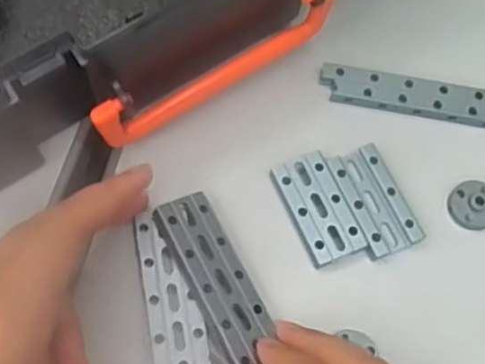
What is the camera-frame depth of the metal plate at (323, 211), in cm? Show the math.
Edges: (295, 160), (343, 256)
Physical size across the line of sight ≈ 4.7 cm
Size in pixels = sqrt((343 - 295)^2 + (256 - 160)^2) = 107 px
Focal length ≈ 670 px
Distance from the camera = focal length * physical size / size in pixels = 670 * 4.7 / 107 = 29.4 cm
